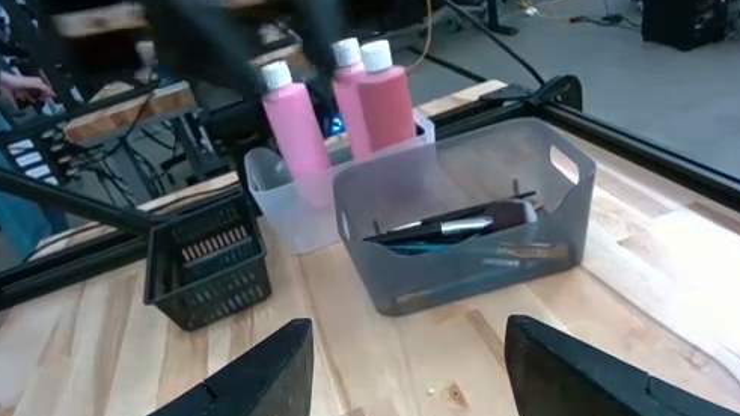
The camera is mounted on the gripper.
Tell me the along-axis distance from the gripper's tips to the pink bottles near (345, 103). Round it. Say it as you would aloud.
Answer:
seventeen inches
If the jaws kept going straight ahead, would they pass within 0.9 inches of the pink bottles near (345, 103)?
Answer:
no
